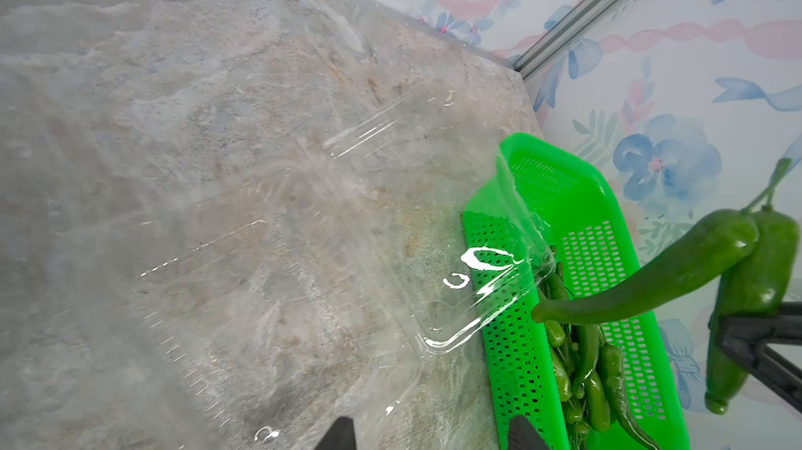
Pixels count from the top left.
### How far sideways must you move the gripper to be aligned with the pepper @ [612, 356]? A rough figure will do. Write numbers in words.
Seven inches right.

### How much further along its pointing direction must the tool tip go to reach the level of the pepper @ [612, 356]? A rough figure will do. Write numbers in words.
Seven inches.

